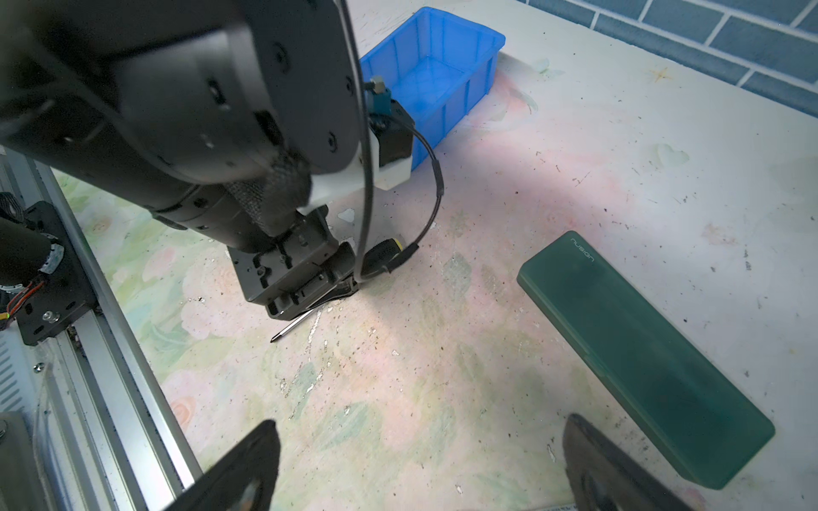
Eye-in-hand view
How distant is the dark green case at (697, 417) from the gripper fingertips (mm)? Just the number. 252
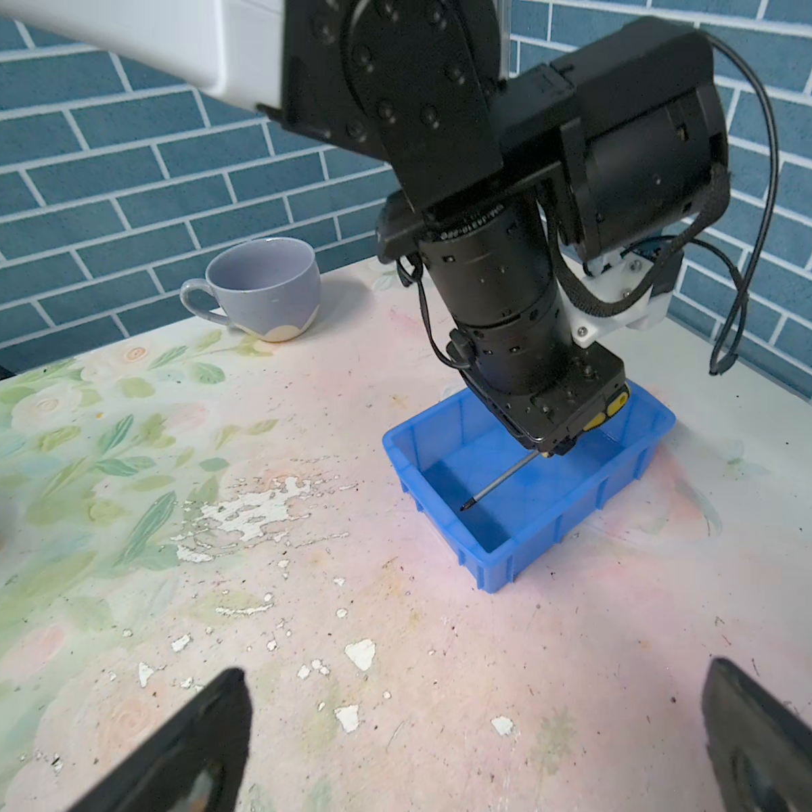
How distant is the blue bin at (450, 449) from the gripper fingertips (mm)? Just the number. 323
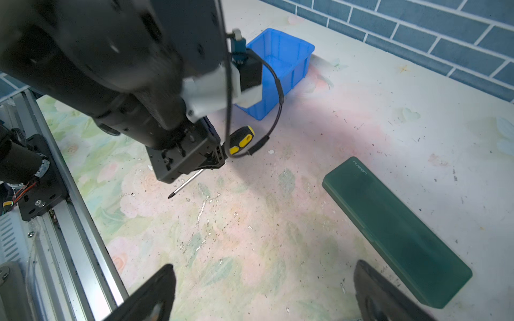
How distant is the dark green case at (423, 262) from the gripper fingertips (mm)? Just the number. 263
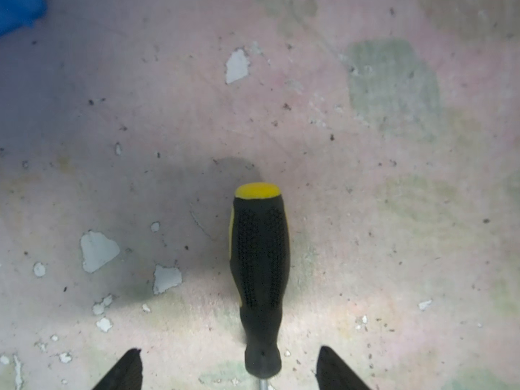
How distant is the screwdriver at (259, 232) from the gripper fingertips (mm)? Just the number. 42
